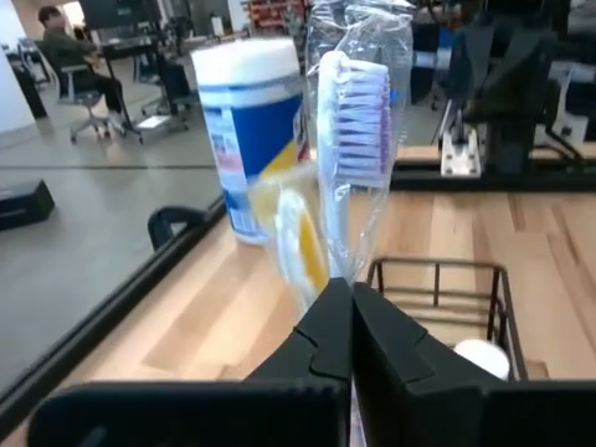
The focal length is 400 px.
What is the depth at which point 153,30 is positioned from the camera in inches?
150.47

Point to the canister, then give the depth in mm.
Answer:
[250,135], 406 mm

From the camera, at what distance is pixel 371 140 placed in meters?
0.120

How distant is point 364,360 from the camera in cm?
8.3

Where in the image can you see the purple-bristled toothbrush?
(354, 135)

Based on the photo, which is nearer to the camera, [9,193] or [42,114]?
[9,193]

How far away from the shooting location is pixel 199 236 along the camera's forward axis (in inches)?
19.99

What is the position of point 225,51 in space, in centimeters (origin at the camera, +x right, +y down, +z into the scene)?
(-7.0, -16.5, 38.9)

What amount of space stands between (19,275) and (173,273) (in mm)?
2307

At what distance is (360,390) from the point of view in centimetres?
8.7

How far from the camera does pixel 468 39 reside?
0.306 meters

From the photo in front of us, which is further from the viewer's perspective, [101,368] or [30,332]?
[30,332]

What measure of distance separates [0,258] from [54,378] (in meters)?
2.688

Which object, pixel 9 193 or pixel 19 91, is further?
pixel 19 91

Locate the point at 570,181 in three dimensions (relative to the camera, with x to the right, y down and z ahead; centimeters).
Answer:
(33.3, -5.1, 47.7)

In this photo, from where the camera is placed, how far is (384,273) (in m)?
0.393

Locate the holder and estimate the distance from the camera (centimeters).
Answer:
(451, 317), 32.9 centimeters

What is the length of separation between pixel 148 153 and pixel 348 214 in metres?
4.153

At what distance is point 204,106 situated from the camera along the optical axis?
1.363 feet

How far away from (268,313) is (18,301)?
218.4 centimetres
